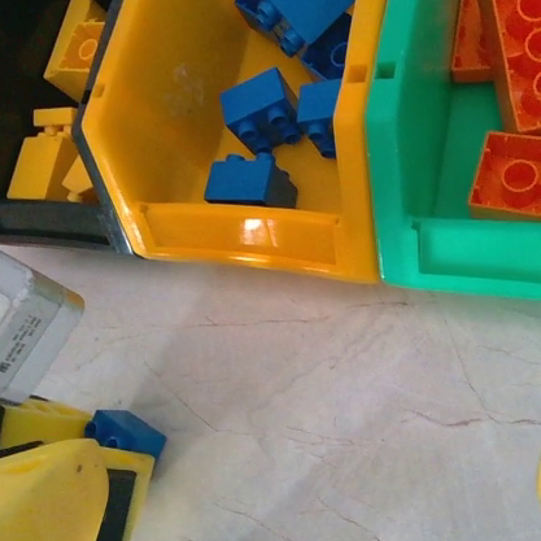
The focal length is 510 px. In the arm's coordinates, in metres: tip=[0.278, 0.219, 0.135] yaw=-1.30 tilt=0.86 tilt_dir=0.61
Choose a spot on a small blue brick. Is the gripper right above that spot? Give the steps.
Small blue brick: pixel (319, 97)
Spot straight below the gripper: (432, 454)
Error right in the image ≈ -0.029 m
Error up in the image ≈ 0.146 m
Image right, in the arm's axes = (cos(yaw), sin(yaw)) = (cos(-1.30), sin(-1.30)) = (0.267, -0.964)
Image up, in the arm's axes = (-sin(yaw), cos(yaw)) = (0.964, 0.267)
Move = error right × image right + error up × image up = -0.029 × (0.267, -0.964) + 0.146 × (0.964, 0.267) = (0.133, 0.067) m
Target = tip + move = (0.278, 0.219) + (0.133, 0.067) = (0.411, 0.286) m
Length of the move = √(0.133² + 0.067²) = 0.149 m
Lined up (within 0.02 m)? 0.149 ≥ 0.02, so no
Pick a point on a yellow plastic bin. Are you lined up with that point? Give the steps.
Yellow plastic bin: pixel (180, 46)
Spot straight below the gripper: (432, 454)
Error right in the image ≈ -0.091 m
Error up in the image ≈ 0.181 m
Image right, in the arm's axes = (cos(yaw), sin(yaw)) = (cos(-1.30), sin(-1.30)) = (0.267, -0.964)
Image up, in the arm's axes = (-sin(yaw), cos(yaw)) = (0.964, 0.267)
Move = error right × image right + error up × image up = -0.091 × (0.267, -0.964) + 0.181 × (0.964, 0.267) = (0.150, 0.136) m
Target = tip + move = (0.278, 0.219) + (0.150, 0.136) = (0.428, 0.355) m
Length of the move = √(0.150² + 0.136²) = 0.202 m
Lined up (within 0.02 m)? 0.202 ≥ 0.02, so no
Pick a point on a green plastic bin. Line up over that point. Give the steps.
Green plastic bin: pixel (428, 123)
Spot straight below the gripper: (432, 454)
Error right in the image ≈ 0.016 m
Error up in the image ≈ 0.118 m
Image right, in the arm's axes = (cos(yaw), sin(yaw)) = (cos(-1.30), sin(-1.30)) = (0.267, -0.964)
Image up, in the arm's axes = (-sin(yaw), cos(yaw)) = (0.964, 0.267)
Move = error right × image right + error up × image up = 0.016 × (0.267, -0.964) + 0.118 × (0.964, 0.267) = (0.118, 0.016) m
Target = tip + move = (0.278, 0.219) + (0.118, 0.016) = (0.396, 0.235) m
Length of the move = √(0.118² + 0.016²) = 0.119 m
Lined up before the move (within 0.02 m)? 0.119 ≥ 0.02, so no
